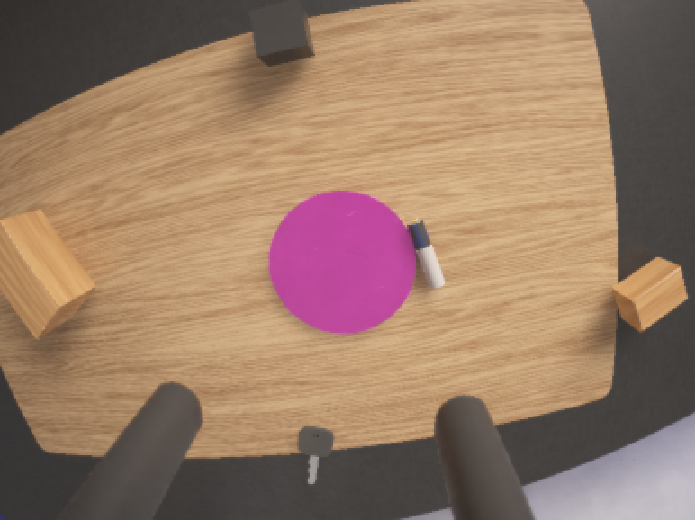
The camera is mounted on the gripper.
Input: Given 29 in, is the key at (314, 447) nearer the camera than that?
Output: yes
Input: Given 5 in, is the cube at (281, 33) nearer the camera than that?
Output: no
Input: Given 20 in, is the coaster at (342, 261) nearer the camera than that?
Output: yes
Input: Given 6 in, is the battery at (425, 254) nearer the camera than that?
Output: no
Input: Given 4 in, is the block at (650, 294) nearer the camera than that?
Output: no
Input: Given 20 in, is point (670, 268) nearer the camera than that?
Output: yes
